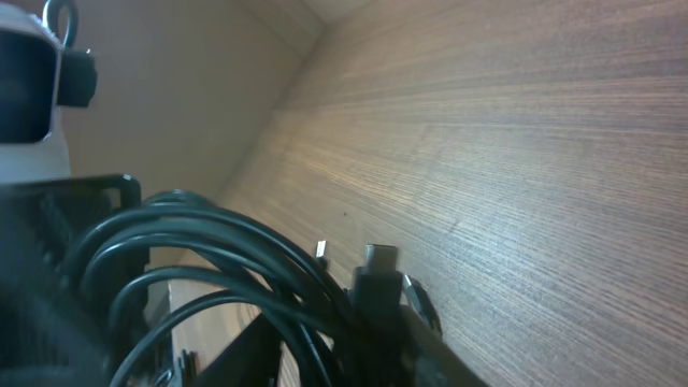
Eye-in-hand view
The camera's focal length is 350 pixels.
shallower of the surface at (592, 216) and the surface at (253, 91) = the surface at (592, 216)
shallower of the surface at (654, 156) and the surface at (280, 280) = the surface at (280, 280)
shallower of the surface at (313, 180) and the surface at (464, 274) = the surface at (464, 274)
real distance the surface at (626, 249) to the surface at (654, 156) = 2.4 inches
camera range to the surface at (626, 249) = 7.6 inches
